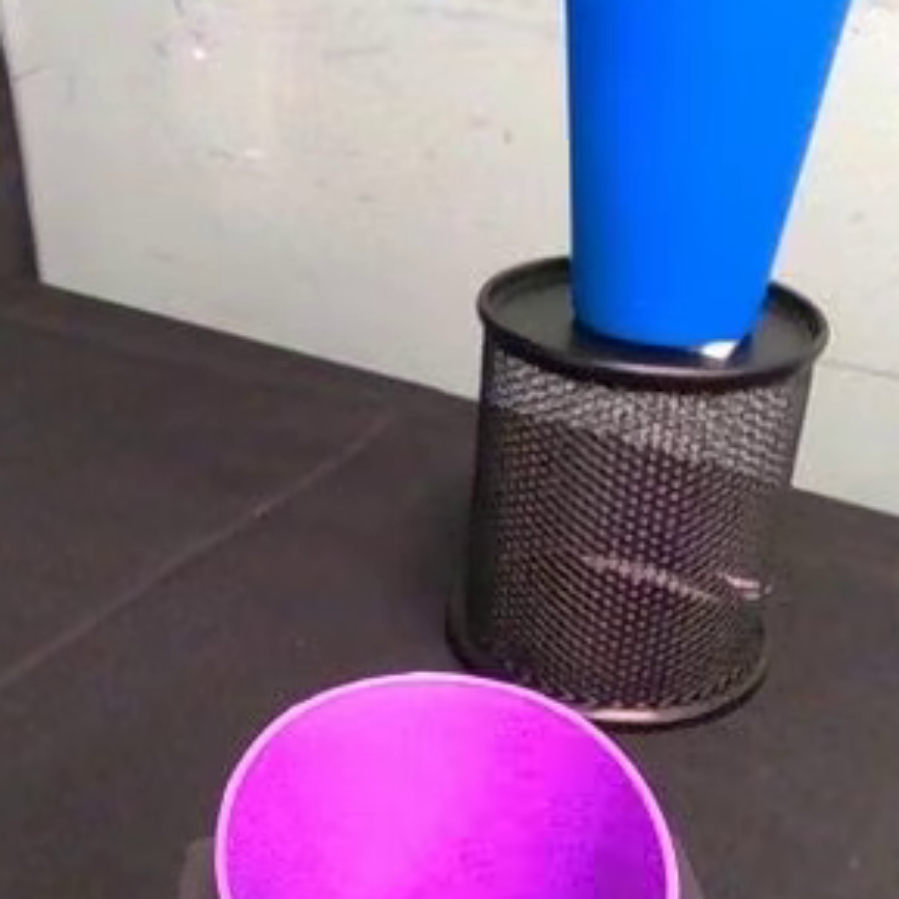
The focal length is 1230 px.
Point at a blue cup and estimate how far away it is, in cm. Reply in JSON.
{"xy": [701, 54], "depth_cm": 25.1}
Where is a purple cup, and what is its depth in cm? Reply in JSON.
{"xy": [446, 863], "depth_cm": 16.9}
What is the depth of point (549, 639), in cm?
31.2
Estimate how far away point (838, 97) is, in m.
0.631
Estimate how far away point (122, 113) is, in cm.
94.0
